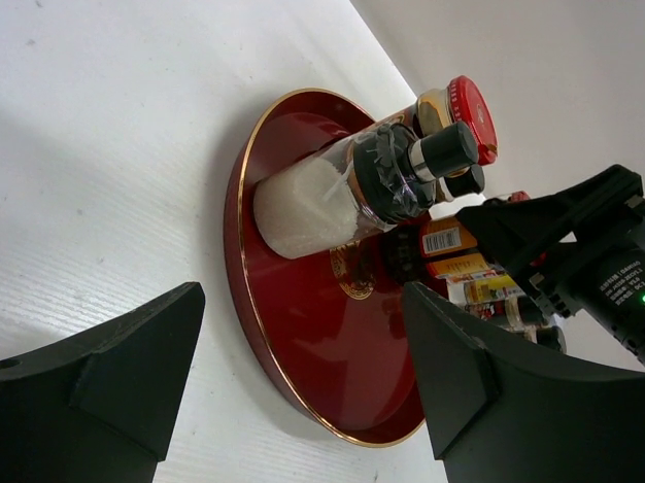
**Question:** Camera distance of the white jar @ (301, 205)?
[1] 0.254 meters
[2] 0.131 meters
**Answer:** [1]

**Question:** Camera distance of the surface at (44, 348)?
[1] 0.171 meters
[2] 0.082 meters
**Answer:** [2]

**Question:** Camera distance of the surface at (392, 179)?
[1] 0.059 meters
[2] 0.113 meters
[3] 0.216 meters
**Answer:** [3]

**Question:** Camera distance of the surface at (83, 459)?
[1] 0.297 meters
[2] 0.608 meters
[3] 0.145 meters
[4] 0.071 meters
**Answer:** [4]

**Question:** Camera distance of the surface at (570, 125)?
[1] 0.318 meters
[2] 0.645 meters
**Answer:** [2]

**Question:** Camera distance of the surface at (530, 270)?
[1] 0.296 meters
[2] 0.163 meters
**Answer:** [1]

